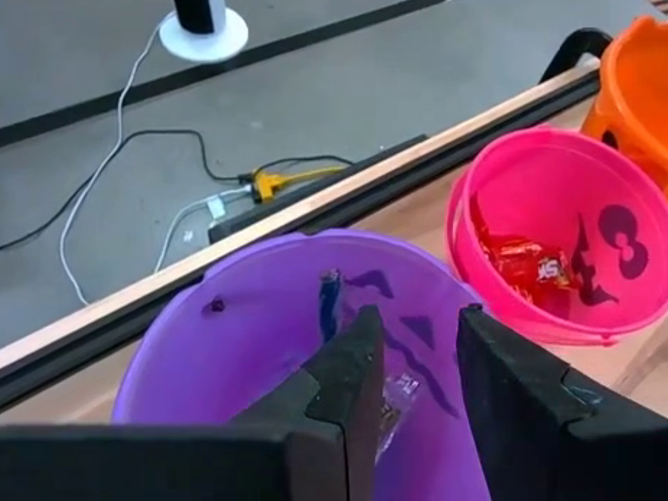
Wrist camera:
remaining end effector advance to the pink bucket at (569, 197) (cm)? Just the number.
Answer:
25.4
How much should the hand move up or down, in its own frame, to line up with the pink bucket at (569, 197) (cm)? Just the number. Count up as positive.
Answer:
-3.2
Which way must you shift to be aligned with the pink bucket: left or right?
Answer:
right
